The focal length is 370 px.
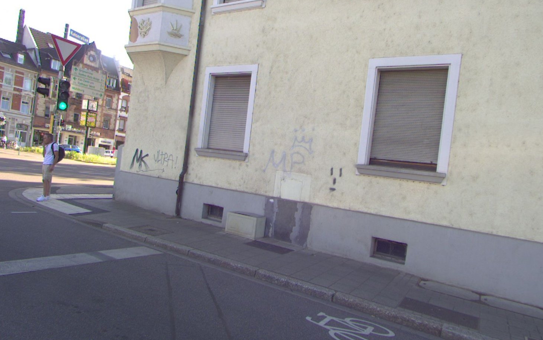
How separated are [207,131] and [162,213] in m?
2.33

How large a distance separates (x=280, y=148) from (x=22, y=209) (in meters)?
5.90

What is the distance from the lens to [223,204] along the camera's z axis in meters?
8.34

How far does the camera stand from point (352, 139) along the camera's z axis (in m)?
6.95

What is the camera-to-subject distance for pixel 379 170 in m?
6.52

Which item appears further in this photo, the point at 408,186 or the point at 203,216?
the point at 203,216

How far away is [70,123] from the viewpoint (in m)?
57.9

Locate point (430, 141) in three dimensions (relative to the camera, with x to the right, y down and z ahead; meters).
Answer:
(2.75, -0.47, 6.38)

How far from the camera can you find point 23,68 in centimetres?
5216

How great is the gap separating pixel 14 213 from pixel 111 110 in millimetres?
62942

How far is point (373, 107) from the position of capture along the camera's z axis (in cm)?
678

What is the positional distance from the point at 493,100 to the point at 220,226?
5.78 meters

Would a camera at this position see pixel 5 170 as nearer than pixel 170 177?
No

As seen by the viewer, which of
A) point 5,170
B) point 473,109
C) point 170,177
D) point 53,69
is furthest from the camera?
point 53,69

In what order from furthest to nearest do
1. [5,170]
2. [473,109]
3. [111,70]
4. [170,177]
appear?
[111,70], [5,170], [170,177], [473,109]

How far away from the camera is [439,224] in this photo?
611 centimetres

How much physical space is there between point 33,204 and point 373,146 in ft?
26.6

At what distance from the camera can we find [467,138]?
597 centimetres

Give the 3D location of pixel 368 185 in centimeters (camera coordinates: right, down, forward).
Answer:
(178, 27, 676)

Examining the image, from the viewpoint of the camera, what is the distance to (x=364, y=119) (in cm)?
683

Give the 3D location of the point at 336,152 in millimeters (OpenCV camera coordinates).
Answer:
(1257, -327, 7100)

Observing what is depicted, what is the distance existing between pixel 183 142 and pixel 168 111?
39.0 inches

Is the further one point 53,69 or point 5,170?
point 53,69
